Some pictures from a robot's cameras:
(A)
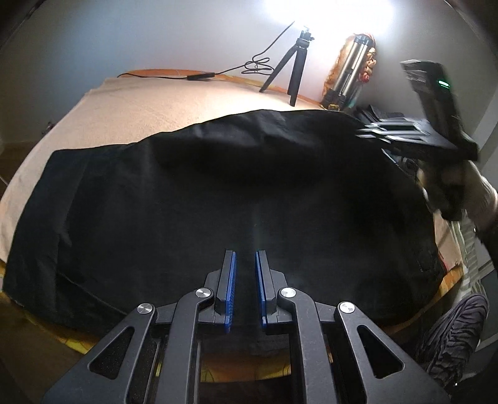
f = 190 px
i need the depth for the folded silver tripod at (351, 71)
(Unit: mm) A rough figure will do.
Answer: 379
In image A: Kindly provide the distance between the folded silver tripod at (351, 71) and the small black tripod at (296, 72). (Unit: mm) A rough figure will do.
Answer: 194
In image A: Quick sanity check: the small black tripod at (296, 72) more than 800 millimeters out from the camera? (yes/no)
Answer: no
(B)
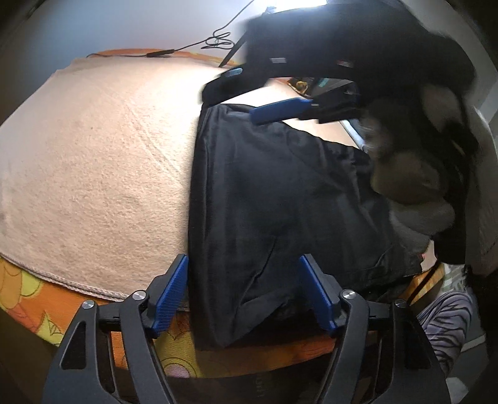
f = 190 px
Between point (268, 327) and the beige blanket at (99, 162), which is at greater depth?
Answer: beige blanket at (99, 162)
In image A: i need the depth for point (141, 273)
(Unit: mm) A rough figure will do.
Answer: 119
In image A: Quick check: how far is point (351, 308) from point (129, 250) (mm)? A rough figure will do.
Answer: 149
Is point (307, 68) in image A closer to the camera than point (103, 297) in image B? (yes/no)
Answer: no
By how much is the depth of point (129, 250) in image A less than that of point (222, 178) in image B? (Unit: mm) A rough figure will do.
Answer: 32
